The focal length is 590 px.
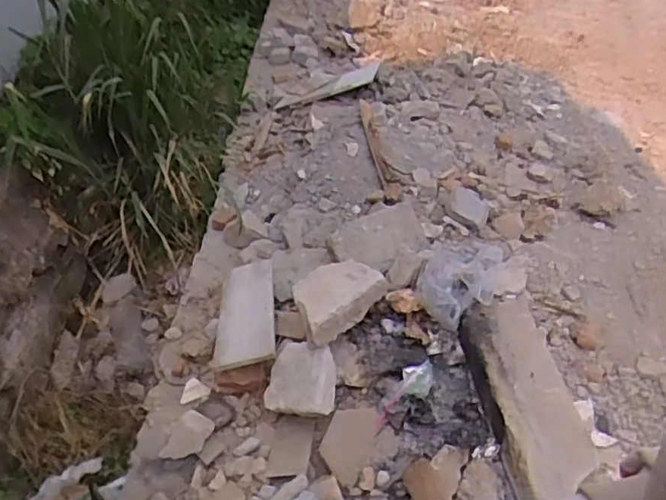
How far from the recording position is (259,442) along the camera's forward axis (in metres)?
1.66

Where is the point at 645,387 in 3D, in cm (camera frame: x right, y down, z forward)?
(99.2, 43.5, 180.8)

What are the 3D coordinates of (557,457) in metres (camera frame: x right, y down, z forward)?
(0.592, 0.548, 1.516)

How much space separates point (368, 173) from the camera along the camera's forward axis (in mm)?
2435

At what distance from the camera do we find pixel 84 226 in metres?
2.71

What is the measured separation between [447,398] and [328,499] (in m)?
0.44

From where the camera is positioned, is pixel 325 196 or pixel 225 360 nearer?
pixel 225 360

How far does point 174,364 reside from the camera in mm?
1922

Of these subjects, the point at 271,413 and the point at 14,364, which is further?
the point at 14,364

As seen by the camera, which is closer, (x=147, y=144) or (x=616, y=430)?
(x=616, y=430)

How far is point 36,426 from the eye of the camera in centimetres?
213.8

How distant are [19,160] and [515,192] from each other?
6.815 ft

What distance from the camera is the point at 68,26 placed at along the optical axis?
2.58 metres

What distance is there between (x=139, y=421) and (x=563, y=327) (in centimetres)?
139.5

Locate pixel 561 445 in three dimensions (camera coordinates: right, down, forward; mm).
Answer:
(618, 528, 1551)

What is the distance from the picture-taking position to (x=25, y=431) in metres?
2.10

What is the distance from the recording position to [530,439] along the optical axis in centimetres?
152.9

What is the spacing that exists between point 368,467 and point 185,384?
0.63m

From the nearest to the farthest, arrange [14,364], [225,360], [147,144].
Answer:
[225,360] → [14,364] → [147,144]

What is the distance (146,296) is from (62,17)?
126.4cm

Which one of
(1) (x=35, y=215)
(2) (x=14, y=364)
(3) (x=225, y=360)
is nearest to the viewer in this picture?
(3) (x=225, y=360)

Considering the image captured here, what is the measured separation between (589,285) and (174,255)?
74.14 inches

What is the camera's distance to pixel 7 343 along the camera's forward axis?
218.5 centimetres
